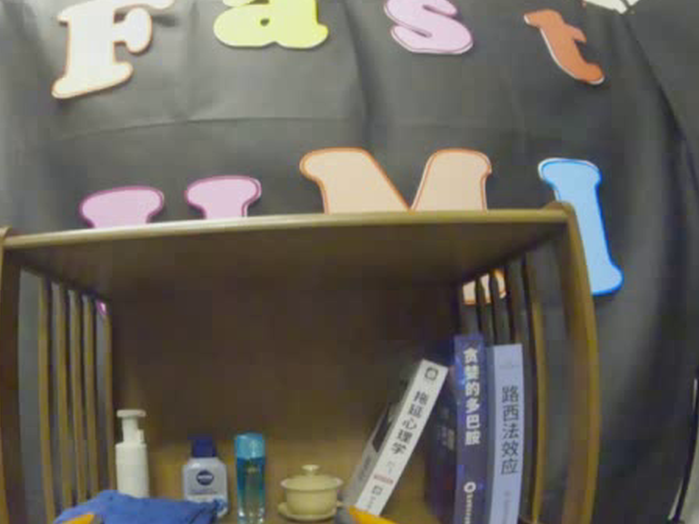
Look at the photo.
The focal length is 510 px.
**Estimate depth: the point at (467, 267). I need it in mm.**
I'd say 663 mm.

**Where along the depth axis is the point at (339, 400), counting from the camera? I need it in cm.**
It's roughly 72.5 cm from the lens.

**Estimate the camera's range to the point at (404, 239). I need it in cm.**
Roughly 50.5 cm.

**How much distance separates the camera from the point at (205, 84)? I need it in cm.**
92.4 cm, roughly.

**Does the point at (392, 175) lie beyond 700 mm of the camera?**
yes

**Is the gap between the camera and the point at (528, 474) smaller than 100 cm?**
yes

